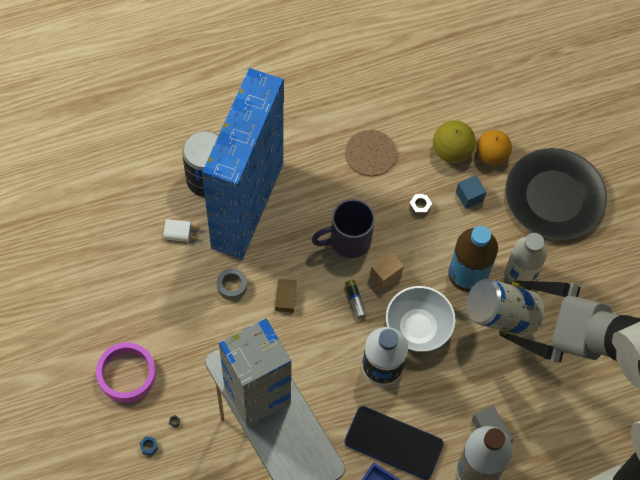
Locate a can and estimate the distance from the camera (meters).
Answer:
[505,307], 2.057 meters

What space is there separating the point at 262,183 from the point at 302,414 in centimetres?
46.2

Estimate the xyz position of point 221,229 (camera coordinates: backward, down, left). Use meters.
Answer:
(-2.143, -0.017, 0.159)

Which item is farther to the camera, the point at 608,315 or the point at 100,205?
the point at 100,205

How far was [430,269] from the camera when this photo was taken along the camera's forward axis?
2229mm

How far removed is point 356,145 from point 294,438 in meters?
0.66

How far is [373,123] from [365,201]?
15.4 cm

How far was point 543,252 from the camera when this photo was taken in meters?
2.13

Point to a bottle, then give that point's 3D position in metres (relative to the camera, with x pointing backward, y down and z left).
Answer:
(472, 258), at (-2.107, 0.029, -0.243)

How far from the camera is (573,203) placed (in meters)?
2.28

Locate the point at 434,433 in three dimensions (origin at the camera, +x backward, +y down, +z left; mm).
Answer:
(-2112, 309, -183)

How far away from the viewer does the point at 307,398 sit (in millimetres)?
2130

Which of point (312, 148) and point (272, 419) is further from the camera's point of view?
point (312, 148)

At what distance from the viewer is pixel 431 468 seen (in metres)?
2.08

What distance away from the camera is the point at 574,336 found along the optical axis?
1.96 m

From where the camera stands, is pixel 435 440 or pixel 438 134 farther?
pixel 438 134

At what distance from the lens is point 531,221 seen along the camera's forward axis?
7.407ft

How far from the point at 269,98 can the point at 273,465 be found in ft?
1.85

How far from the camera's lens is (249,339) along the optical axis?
1706mm
